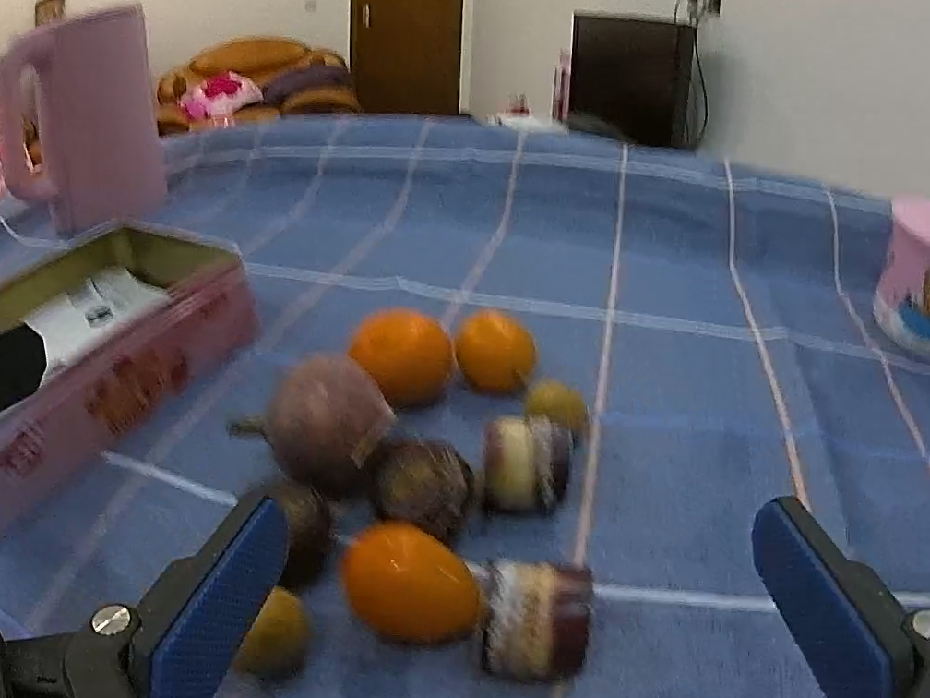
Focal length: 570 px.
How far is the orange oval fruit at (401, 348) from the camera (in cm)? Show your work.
Physical size ~ 4.7 cm
Opposite edges: (372, 314), (440, 394)
Size in pixels = sqrt((440 - 372)**2 + (394 - 314)**2) = 105 px
Distance from the camera = focal length * physical size / size in pixels = 570 * 4.7 / 105 = 25.5 cm
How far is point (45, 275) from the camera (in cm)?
26.7
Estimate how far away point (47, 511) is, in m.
0.166
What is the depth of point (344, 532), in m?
0.186
